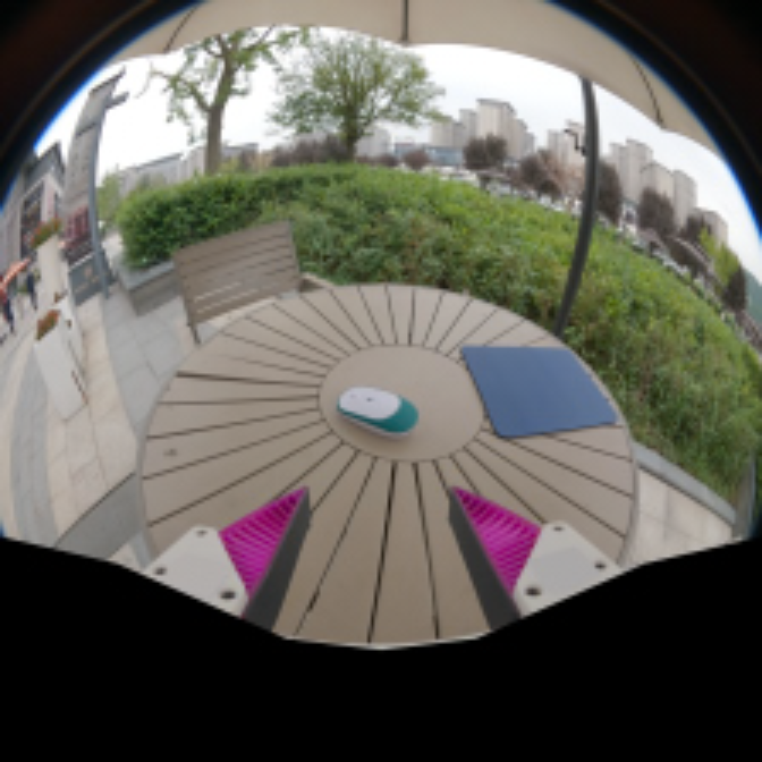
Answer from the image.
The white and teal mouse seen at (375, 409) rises 2.8 cm from the table.
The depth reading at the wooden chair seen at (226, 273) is 90.0 cm.
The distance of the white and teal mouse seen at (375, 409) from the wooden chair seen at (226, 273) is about 87.0 cm.
